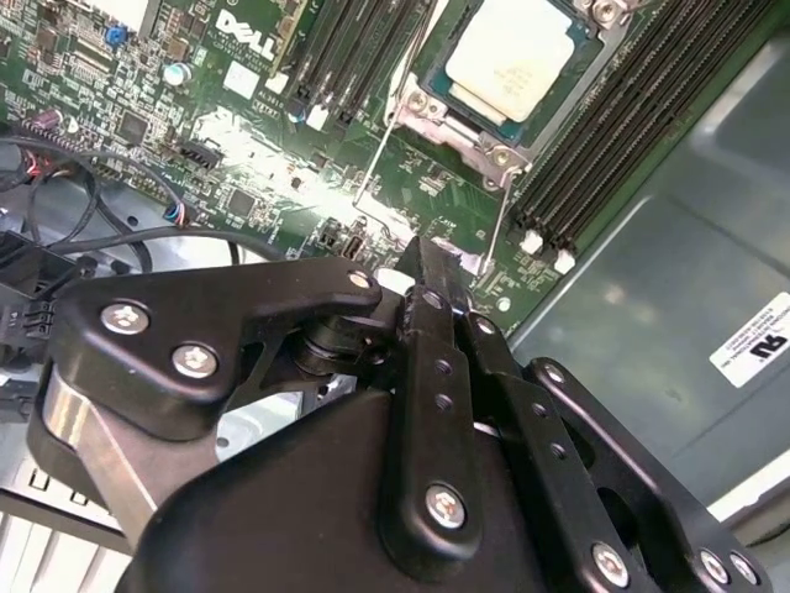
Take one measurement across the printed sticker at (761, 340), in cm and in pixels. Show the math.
Real span ≈ 1.4 cm
Edges: (746, 324), (776, 357)
Span in pixels = √((776 - 746)² + (357 - 324)²) = 45 px
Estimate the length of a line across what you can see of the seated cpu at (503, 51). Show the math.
Real span ≈ 4.5 cm
Edges: (467, 27), (554, 84)
Span in pixels = √((554 - 467)² + (84 - 27)²) = 104 px
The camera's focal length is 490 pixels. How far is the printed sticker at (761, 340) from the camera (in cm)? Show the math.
Distance = focal length × real span / span in pixels = 490 × 1.4 / 45 = 15.2 cm
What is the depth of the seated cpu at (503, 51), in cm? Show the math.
Distance = focal length × real span / span in pixels = 490 × 4.5 / 104 = 21.2 cm
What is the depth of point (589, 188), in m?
0.237
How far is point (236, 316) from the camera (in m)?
0.082
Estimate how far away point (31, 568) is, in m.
0.436
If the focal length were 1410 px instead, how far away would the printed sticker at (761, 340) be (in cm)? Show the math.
Distance = focal length × real span / span in pixels = 1410 × 1.4 / 45 = 43.9 cm
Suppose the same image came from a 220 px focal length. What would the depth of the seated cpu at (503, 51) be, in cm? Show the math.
Distance = focal length × real span / span in pixels = 220 × 4.5 / 104 = 9.5 cm
